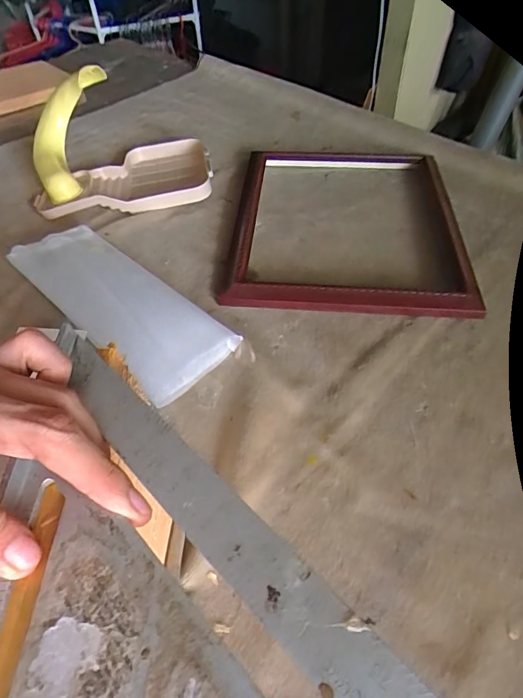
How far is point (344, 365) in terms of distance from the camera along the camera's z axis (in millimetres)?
395

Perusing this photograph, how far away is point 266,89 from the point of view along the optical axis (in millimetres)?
726

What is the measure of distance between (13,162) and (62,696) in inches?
26.93

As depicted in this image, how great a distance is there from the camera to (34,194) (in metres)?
0.570

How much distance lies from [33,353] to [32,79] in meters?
0.819

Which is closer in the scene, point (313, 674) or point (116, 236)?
point (313, 674)

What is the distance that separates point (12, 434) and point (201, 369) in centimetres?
22.9

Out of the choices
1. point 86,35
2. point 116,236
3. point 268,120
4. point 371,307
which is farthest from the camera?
point 86,35

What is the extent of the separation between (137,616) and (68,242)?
1.384ft

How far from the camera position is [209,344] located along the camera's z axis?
38.3cm

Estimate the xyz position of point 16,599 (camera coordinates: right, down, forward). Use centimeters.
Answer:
(-9.0, 9.2, 15.9)

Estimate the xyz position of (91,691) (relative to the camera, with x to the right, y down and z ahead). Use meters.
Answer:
(-0.053, 0.107, 0.136)

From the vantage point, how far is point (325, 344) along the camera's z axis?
1.356 ft

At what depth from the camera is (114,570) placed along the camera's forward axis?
0.514 feet

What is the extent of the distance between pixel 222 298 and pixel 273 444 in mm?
167

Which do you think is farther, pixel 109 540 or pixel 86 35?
pixel 86 35

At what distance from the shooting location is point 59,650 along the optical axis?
0.471 ft

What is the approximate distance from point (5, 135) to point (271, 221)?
0.512m

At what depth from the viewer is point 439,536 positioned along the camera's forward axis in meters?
0.302

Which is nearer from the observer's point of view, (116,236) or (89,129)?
(116,236)

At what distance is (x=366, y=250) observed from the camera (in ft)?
1.625

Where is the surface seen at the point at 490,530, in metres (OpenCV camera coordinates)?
(0.160, 0.126, 0.302)

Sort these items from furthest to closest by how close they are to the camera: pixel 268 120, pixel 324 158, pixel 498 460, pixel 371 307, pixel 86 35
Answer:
1. pixel 86 35
2. pixel 268 120
3. pixel 324 158
4. pixel 371 307
5. pixel 498 460
